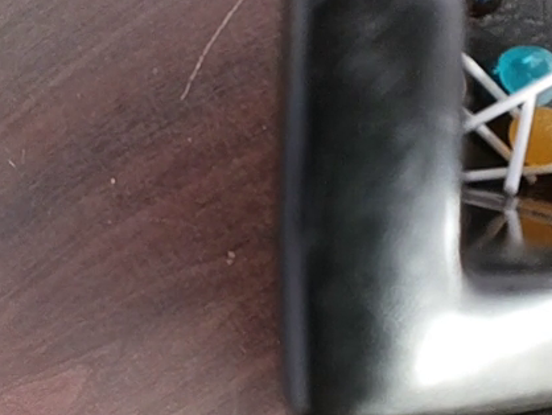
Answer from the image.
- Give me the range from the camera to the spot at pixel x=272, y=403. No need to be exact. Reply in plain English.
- 156 mm.
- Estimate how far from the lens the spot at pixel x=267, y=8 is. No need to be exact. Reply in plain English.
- Approximately 146 mm.
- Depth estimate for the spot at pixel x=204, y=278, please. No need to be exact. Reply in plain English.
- Somewhere near 153 mm.
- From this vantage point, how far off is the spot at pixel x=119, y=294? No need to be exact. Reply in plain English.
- That's 154 mm.
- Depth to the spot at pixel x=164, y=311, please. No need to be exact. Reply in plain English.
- Its depth is about 154 mm.
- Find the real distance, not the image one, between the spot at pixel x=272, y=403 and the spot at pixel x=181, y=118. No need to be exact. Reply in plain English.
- roughly 108 mm
